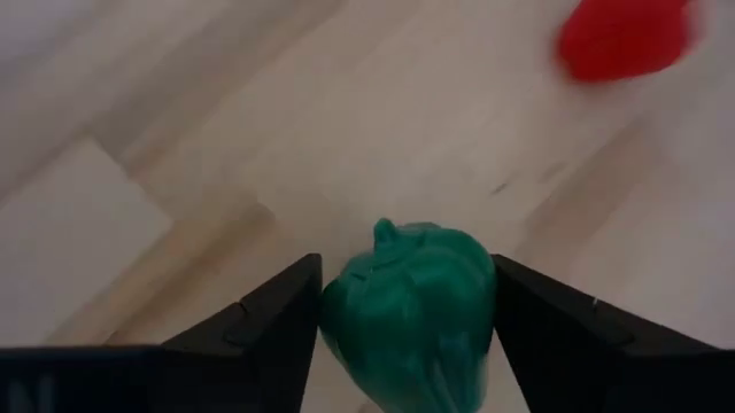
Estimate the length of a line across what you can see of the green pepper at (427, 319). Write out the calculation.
Real size ≈ 4.3 cm
Endpoints: (321, 309), (491, 326)
Apparent size = √((491 − 321)² + (326 − 309)²) = 171 px
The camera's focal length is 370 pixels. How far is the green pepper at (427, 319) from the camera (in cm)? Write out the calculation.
Depth = focal length × real size / apparent size = 370 × 4.3 / 171 = 9.3 cm
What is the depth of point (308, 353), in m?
0.090
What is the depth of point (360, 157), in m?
0.136
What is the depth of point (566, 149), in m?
0.149
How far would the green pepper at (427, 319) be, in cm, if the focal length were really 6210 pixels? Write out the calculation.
Depth = focal length × real size / apparent size = 6210 × 4.3 / 171 = 156.2 cm
